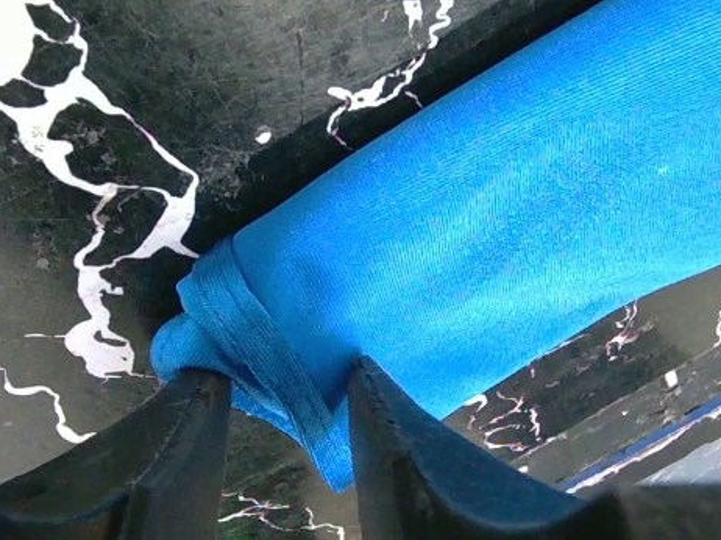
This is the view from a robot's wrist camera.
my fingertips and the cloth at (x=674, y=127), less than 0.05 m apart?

No.

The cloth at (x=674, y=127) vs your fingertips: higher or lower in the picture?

Higher.

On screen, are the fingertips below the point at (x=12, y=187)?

Yes.

